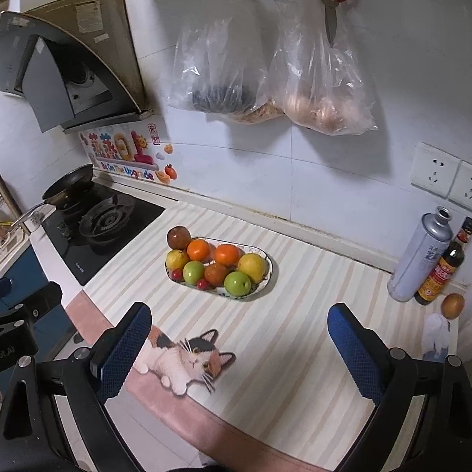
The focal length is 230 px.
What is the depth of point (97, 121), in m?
0.628
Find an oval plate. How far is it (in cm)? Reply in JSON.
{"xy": [270, 265], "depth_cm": 54.3}
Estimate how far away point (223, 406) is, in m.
0.351
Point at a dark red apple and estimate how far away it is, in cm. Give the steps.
Location: (179, 237)
Edge pixels: (166, 238), (191, 238)
Size in the image = 191 - 166 = 25 px
Real size ≈ 6.5 cm
Depth = focal length · real size / size in the image = 230 · 6.5 / 25 = 59.8 cm
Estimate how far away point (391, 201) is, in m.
0.403
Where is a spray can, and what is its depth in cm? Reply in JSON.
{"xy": [419, 263], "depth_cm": 35.6}
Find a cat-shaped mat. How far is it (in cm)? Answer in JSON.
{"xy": [184, 360], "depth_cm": 42.5}
